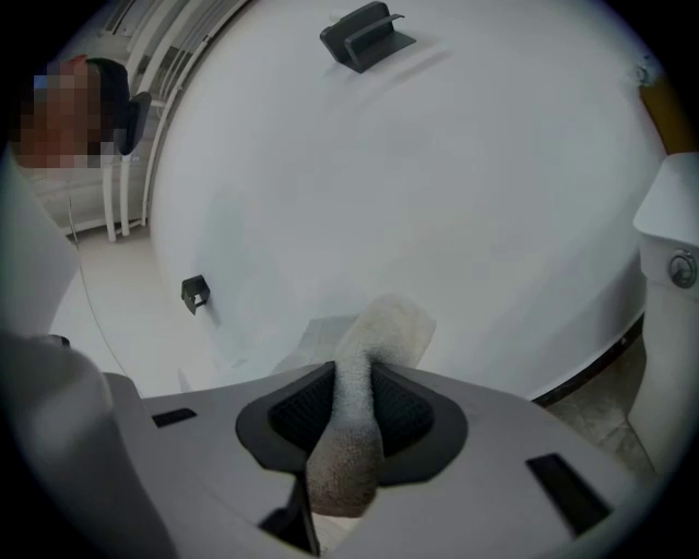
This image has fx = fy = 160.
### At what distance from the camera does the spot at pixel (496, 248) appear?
approx. 25.5 cm

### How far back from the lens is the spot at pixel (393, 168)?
approx. 29.0 cm

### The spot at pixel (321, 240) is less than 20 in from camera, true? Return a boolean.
true

